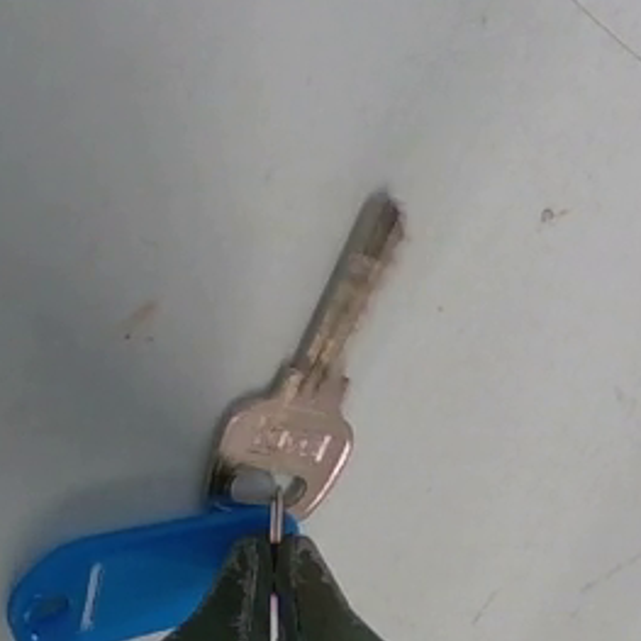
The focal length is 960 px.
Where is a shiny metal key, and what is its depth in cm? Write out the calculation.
Location: (283, 437)
Endpoints: (260, 489), (400, 210)
Size in the image = √((400 - 260)² + (489 - 210)²) = 312 px
Real size ≈ 4.9 cm
Depth = focal length × real size / size in the image = 960 × 4.9 / 312 = 15.1 cm
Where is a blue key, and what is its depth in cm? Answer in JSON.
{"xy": [120, 583], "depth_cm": 14.6}
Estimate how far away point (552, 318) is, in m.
0.185
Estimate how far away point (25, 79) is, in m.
0.108
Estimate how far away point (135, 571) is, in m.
0.147
